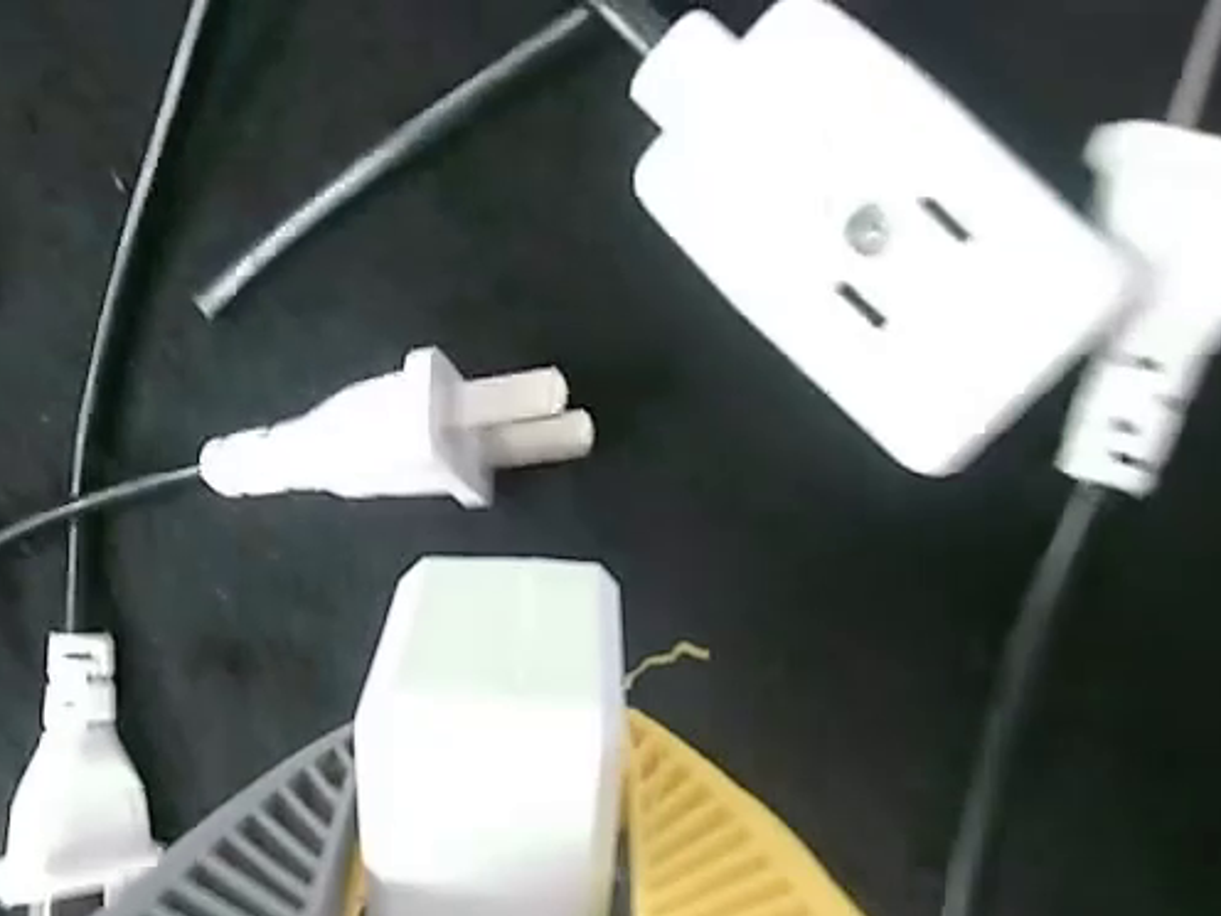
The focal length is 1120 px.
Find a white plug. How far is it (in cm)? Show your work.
Pixel: (1204, 208)
Opposite edges: (1170, 452), (1199, 133)
Size in the image = √((1199 - 1170)² + (452 - 133)²) = 320 px
Actual size ≈ 3.6 cm
Distance = focal length × actual size / size in the image = 1120 × 3.6 / 320 = 12.6 cm
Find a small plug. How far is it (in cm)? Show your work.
Pixel: (77, 843)
Opposite edges: (19, 787), (147, 820)
Size in the image = √((147 - 19)² + (820 - 787)²) = 132 px
Actual size ≈ 2.0 cm
Distance = focal length × actual size / size in the image = 1120 × 2.0 / 132 = 17.0 cm
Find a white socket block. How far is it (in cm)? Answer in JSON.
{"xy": [488, 727], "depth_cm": 10.2}
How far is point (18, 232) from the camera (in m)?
0.175
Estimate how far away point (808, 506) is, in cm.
14.8
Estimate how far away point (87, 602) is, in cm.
18.1
